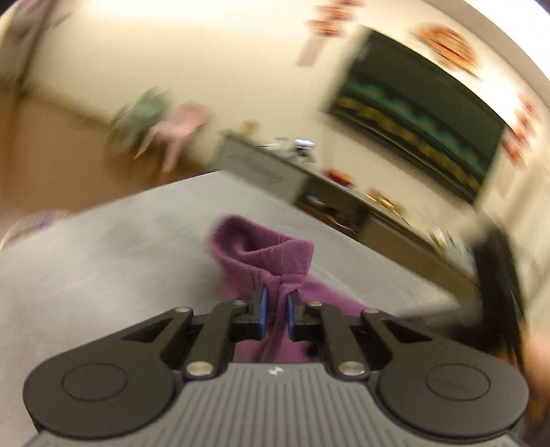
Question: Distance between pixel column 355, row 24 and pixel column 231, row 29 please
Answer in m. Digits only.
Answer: 1.00

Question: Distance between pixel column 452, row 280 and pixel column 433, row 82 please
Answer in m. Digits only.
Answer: 1.44

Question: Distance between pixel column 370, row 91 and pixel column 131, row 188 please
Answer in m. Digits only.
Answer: 1.67

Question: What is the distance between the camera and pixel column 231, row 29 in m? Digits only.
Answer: 1.61

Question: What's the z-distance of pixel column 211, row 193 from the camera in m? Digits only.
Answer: 0.49

